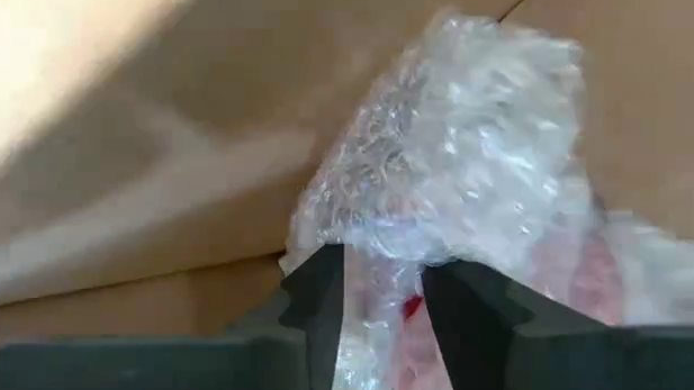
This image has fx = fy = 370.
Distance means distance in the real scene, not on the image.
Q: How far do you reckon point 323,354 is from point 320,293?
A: About 0.011 m
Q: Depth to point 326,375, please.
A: About 0.071 m
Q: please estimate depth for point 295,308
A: About 0.063 m
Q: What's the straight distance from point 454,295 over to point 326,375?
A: About 0.032 m
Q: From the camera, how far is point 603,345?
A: About 0.040 m
